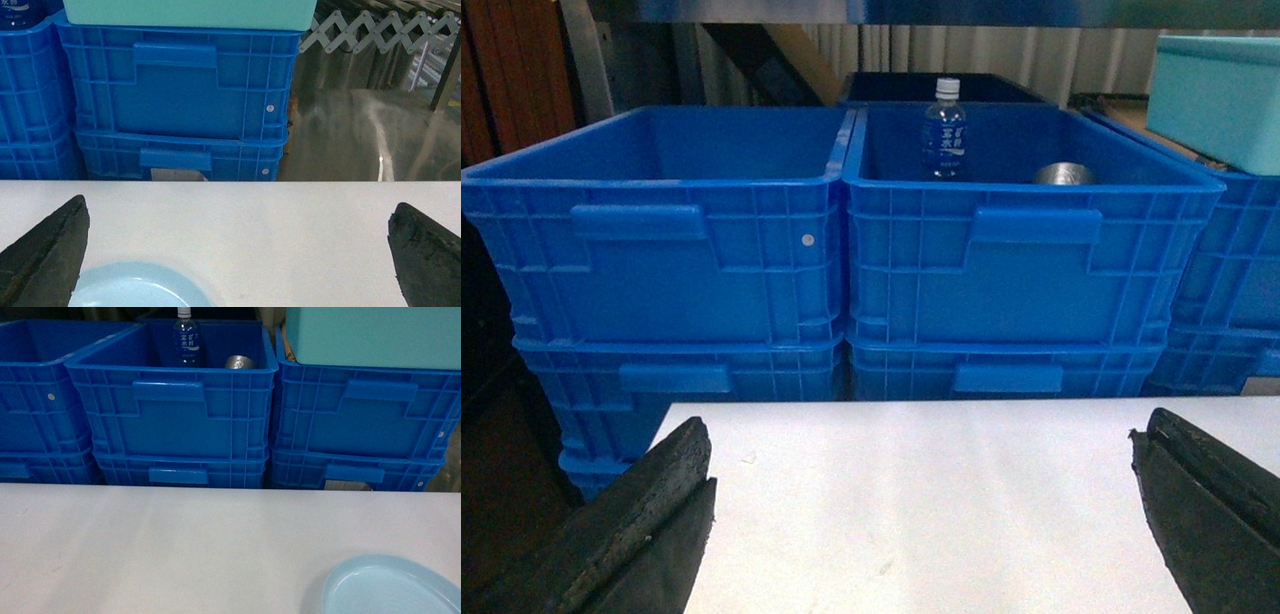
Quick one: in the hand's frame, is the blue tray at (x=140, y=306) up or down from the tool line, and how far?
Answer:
9.8 in down.
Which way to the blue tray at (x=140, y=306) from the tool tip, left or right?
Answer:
Left.
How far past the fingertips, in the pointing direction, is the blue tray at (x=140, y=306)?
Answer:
About 5.4 in.
